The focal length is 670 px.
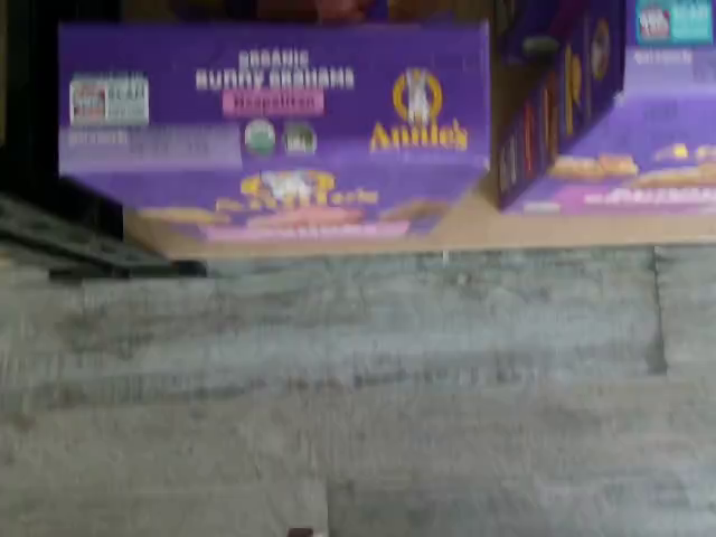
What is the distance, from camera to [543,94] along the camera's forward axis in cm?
30.9

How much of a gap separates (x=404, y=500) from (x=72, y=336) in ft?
0.85

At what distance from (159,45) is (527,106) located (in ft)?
0.63

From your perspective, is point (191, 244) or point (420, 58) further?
point (191, 244)

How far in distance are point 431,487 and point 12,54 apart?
362 millimetres

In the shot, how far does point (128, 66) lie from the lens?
0.701 feet

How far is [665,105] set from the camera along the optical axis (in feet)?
0.74

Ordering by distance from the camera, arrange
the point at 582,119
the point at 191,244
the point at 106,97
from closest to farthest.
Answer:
the point at 106,97 < the point at 582,119 < the point at 191,244

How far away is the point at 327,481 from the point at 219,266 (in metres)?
0.17

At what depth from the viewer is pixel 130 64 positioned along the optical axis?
21.4 centimetres

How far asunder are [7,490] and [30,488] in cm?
1.7

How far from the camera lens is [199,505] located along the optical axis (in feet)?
1.53

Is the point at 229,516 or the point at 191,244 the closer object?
the point at 191,244

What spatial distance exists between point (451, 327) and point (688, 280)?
0.17 metres

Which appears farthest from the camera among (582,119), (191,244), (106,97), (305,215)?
(191,244)

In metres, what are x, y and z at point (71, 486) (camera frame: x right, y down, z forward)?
(-0.205, 0.142, 0.469)

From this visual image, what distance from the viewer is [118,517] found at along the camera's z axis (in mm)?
466

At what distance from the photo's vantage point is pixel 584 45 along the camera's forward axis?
0.828 ft

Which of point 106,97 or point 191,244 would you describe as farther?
point 191,244

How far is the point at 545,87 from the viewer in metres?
0.31

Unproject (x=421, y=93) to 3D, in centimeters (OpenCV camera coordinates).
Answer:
(1.7, -5.9, 21.4)

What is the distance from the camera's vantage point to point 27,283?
485 millimetres

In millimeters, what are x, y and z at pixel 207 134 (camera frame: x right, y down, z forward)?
(-50, -46, 212)
